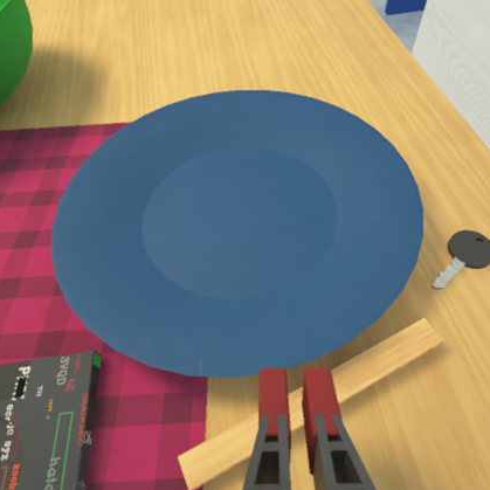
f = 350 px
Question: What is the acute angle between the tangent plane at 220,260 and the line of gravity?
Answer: 90 degrees.

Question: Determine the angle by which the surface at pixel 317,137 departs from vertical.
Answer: 70 degrees.

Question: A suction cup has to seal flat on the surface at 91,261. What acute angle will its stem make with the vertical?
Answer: 21 degrees.

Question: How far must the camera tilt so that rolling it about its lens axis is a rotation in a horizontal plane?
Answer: 36 degrees.

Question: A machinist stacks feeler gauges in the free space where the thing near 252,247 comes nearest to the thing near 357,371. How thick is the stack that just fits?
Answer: 0.014 m.

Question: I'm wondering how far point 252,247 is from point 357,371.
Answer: 0.094 m.

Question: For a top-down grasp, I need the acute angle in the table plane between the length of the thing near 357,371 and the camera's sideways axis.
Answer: 25 degrees.

